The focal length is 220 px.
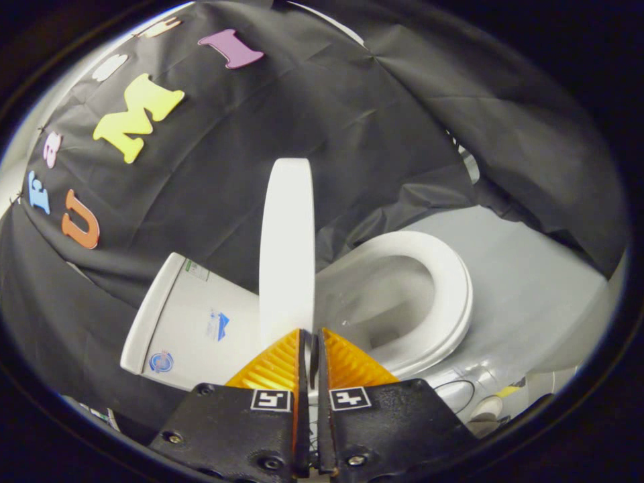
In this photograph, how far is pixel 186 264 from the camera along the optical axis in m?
0.456

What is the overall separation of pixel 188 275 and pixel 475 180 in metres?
1.241

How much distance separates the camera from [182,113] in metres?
0.558

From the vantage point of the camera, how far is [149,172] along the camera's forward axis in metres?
0.635

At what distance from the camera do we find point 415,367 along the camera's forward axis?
0.259 m

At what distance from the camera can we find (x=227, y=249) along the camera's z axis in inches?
39.55

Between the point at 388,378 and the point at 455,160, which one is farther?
the point at 455,160

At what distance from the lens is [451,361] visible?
0.454 m

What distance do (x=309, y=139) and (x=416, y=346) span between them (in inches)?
35.75

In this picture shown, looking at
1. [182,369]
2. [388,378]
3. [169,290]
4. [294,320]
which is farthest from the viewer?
[169,290]

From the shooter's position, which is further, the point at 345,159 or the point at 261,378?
the point at 345,159

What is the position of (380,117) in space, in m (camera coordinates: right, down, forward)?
(0.257, -0.607, 0.756)

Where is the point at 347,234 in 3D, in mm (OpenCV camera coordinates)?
(136, -44, 1159)

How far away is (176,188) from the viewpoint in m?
0.735

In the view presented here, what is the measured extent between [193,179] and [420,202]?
1039 mm

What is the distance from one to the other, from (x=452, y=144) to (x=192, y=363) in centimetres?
118.6

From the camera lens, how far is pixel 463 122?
461mm

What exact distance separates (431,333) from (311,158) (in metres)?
0.871

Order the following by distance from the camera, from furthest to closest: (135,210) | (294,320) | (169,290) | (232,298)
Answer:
(135,210)
(232,298)
(169,290)
(294,320)

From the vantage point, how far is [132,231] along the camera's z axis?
28.57 inches

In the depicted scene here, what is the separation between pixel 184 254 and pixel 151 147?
0.616 metres

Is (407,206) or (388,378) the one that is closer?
(388,378)

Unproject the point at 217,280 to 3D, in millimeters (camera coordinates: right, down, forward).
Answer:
(-273, 115, 509)
